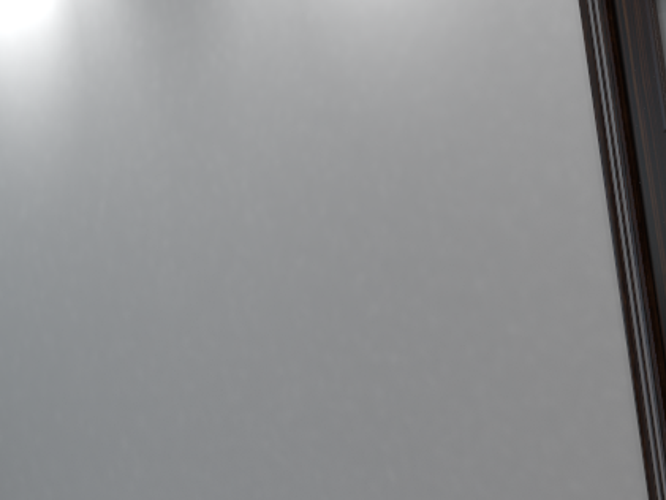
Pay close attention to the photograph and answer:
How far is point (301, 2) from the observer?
14.9ft

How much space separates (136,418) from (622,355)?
83.0 inches

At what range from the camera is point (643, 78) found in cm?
374

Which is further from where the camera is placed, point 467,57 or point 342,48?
point 342,48

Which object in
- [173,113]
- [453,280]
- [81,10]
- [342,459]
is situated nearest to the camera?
[453,280]

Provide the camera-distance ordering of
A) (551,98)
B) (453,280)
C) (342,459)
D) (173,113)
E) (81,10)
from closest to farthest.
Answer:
(551,98) → (453,280) → (342,459) → (173,113) → (81,10)

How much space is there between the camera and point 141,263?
17.1ft

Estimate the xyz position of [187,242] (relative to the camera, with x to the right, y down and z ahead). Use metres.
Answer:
(-0.52, -0.02, 5.01)

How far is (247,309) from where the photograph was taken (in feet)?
15.8

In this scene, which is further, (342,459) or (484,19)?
(342,459)

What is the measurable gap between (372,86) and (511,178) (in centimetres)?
59

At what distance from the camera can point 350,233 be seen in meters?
4.46

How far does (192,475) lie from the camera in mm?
5071

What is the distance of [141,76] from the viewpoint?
514cm

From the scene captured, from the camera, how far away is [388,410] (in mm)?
4400

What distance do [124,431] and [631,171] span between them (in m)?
2.39

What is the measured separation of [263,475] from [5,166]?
6.15ft

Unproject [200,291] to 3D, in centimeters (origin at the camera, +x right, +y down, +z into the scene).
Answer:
(-47, 15, 498)

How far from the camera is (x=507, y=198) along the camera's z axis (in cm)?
404

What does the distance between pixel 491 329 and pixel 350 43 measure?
1001 millimetres

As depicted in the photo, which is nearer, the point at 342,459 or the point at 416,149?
the point at 416,149

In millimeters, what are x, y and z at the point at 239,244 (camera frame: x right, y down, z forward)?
(-320, -19, 4821)

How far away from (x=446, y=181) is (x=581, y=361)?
66 cm
